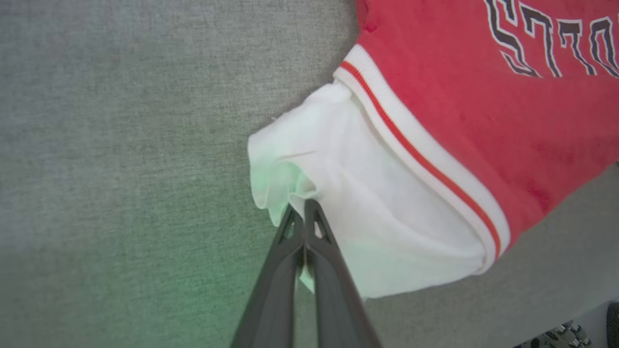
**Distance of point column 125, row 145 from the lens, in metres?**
0.102

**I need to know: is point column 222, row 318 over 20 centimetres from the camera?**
no

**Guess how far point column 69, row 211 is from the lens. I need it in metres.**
0.098

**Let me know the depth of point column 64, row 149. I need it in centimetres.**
9.8

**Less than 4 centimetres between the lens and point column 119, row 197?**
no

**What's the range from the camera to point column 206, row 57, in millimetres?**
109

